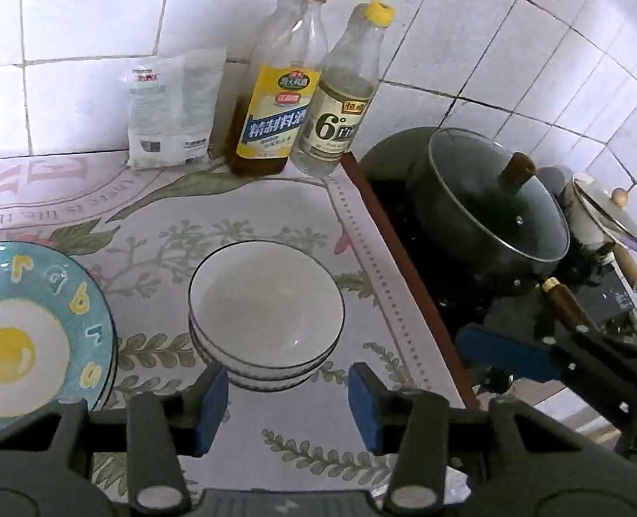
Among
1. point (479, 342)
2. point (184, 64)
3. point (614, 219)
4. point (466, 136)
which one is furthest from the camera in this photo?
point (614, 219)

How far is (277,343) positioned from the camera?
300 millimetres

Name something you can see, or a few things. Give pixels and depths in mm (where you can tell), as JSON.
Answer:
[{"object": "glass lid", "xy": [487, 203]}, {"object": "white bag", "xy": [171, 110], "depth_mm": 425}]

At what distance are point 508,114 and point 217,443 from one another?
691mm

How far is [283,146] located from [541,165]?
662mm

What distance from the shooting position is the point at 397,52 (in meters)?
0.512

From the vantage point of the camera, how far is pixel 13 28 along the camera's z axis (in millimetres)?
297

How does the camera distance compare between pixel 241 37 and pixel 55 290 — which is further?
pixel 241 37

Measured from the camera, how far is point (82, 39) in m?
0.348

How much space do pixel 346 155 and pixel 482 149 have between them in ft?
0.650

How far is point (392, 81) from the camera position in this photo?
551mm

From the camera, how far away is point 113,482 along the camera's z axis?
10.64 inches

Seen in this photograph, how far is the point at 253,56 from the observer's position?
42.6 centimetres

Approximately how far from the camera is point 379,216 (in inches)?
22.20

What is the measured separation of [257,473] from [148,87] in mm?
380

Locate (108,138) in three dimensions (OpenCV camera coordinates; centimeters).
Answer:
(-24.8, -14.6, 46.1)

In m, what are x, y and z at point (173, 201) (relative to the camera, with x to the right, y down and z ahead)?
(-0.158, -0.064, 0.455)
